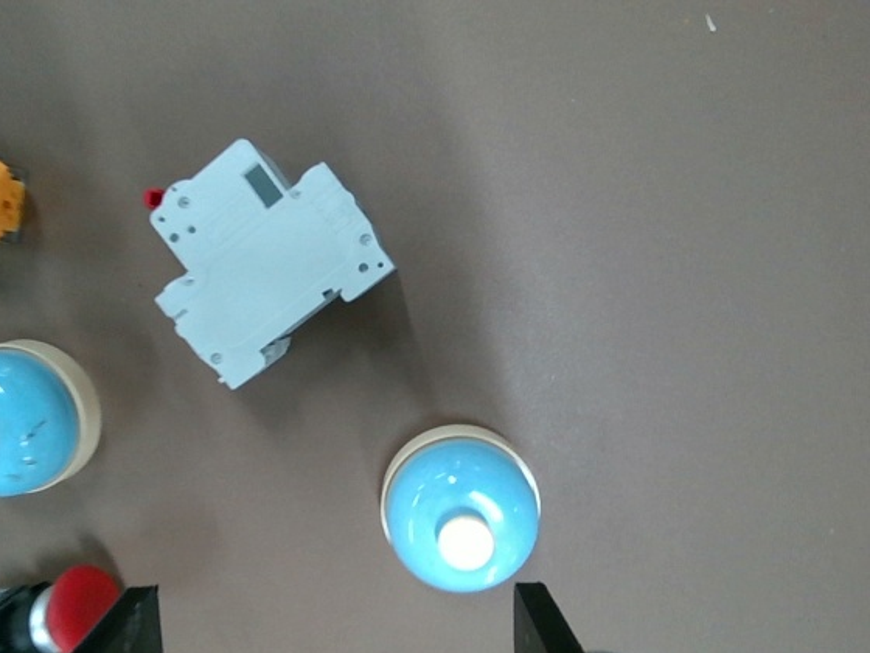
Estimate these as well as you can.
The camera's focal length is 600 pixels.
How far left or right of the fingertips is the red push-button? (Unit: inches)
Best guess: 4.6 inches left.

By how much, and which way, is the grey breaker off to the side of the gripper? (Unit: inches)
I'd say 1.0 inches left.

In this camera frame, is the red push-button above or below where the gripper is pointing, i.e. should it move up or down?
Down, toward the red push-button.

Forward gap along the gripper's pointing direction between gripper tips and the red push-button? (Unit: inches)
About 2.7 inches.

What's the approach distance from the fingertips to the grey breaker? (Unit: inches)
2.1 inches or so.

